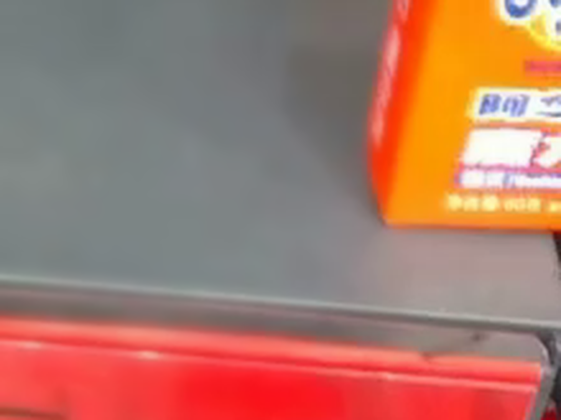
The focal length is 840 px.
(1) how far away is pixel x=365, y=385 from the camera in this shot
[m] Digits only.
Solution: 0.196
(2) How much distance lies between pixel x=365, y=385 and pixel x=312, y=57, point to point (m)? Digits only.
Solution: 0.112
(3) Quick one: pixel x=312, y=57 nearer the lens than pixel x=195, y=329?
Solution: nope
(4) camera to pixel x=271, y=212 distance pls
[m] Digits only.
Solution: 0.219
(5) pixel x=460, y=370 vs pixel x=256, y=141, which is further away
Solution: pixel x=256, y=141
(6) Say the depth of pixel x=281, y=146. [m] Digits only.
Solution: 0.236
